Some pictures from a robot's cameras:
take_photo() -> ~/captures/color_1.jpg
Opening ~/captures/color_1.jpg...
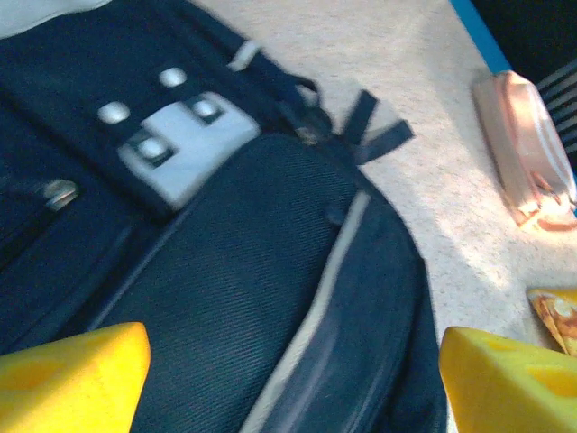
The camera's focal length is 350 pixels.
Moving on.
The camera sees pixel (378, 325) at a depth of 0.238 metres.
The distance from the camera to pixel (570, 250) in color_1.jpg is 0.470 metres.
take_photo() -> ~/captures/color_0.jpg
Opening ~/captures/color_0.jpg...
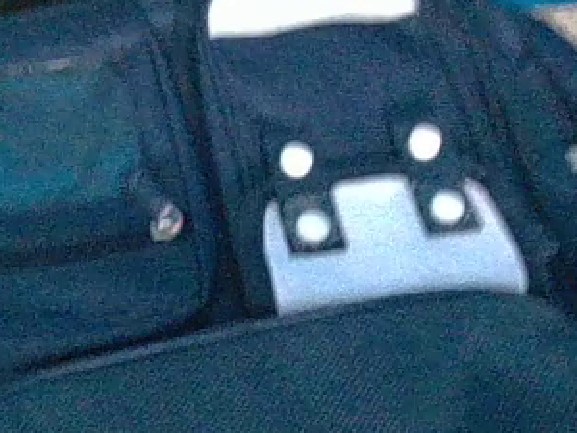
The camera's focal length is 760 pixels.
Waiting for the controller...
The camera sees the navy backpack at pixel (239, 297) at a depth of 0.305 metres.
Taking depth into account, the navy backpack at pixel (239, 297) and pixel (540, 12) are 0.287 metres apart.
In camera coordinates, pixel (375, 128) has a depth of 0.353 metres.
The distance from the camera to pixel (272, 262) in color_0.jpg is 0.311 metres.
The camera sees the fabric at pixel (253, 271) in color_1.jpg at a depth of 0.214 metres.
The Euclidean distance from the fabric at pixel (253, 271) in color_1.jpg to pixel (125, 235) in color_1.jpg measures 0.078 metres.
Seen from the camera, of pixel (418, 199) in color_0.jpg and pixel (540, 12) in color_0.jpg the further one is pixel (540, 12) in color_0.jpg.
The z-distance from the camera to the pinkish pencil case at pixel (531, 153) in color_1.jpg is 0.464 metres.
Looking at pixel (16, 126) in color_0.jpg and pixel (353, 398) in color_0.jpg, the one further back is pixel (16, 126) in color_0.jpg.
